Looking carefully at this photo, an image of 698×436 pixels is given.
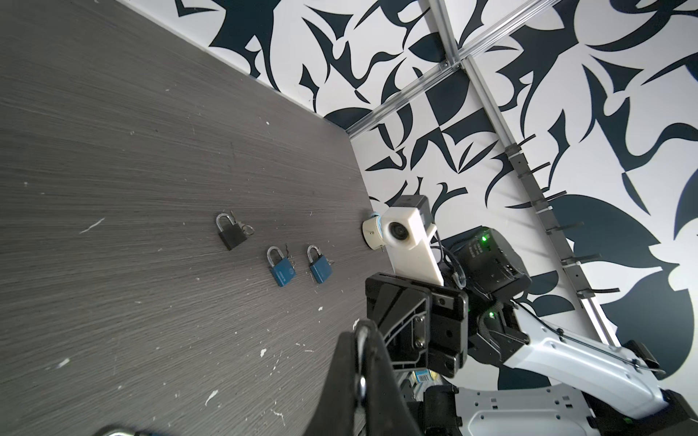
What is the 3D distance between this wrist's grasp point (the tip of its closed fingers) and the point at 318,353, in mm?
385

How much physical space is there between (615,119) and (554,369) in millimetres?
624

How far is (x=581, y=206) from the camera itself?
0.617m

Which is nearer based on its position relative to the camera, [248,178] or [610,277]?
[248,178]

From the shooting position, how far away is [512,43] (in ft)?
2.328

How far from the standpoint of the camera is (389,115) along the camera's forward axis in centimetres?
90.0

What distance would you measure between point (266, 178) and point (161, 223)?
20.2 cm

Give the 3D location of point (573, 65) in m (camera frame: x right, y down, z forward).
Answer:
(0.566, -0.351, 0.638)

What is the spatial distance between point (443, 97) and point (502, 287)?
0.698m

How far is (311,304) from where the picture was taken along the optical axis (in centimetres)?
45.4

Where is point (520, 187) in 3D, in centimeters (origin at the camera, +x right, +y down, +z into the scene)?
(45.9, -5.4, 68.8)

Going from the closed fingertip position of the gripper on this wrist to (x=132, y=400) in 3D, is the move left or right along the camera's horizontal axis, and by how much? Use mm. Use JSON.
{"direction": "left", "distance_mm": 211}

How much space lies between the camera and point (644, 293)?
55.7 centimetres

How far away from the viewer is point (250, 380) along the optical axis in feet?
1.046

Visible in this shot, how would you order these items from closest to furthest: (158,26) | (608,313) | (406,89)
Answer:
(158,26), (608,313), (406,89)

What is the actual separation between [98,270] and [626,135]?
0.989 meters

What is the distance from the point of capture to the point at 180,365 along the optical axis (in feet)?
0.875

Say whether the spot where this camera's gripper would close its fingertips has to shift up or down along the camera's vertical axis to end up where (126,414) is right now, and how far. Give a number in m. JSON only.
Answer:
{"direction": "down", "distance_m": 0.125}

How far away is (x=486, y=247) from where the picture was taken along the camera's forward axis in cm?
27.5

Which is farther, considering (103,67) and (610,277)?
(610,277)

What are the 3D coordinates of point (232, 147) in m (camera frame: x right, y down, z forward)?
(-0.226, -0.103, 0.440)

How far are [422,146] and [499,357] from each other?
25.83 inches

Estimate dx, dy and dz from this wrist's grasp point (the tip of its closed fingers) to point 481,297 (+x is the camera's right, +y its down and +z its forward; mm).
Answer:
(140, 43, 182)

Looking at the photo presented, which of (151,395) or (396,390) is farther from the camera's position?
(151,395)

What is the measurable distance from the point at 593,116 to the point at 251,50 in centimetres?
84.2

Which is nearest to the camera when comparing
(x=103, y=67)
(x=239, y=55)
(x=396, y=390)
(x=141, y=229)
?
(x=396, y=390)

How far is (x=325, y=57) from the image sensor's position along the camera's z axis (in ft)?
2.065
